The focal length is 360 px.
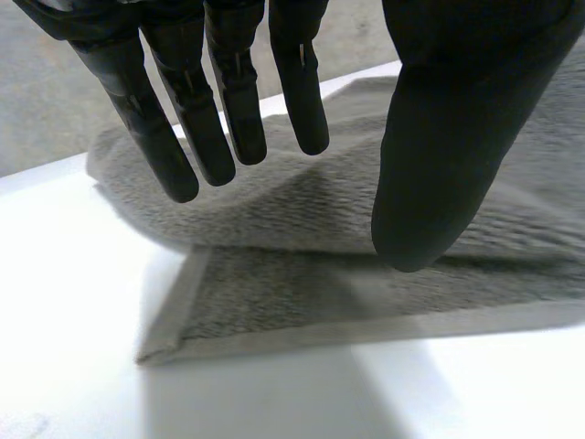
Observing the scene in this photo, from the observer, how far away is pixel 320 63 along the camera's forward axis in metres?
0.67

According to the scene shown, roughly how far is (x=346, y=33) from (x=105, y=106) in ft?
1.47

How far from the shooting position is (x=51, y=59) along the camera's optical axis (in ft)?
1.77

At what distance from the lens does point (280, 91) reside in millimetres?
668

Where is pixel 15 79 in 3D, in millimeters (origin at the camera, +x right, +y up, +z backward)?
(-416, 216, -534)

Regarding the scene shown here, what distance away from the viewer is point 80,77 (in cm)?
56.0

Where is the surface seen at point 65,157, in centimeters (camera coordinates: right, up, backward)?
(-38.2, 10.9, -59.6)

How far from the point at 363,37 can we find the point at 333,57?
0.07m

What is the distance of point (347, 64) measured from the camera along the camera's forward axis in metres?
0.69

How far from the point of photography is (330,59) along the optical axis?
2.226 ft

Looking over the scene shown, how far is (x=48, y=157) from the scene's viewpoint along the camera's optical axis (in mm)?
588

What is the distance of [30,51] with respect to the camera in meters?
0.53

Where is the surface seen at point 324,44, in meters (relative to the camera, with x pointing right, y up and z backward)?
(0.057, 0.331, -0.663)

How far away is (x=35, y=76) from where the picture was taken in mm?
541
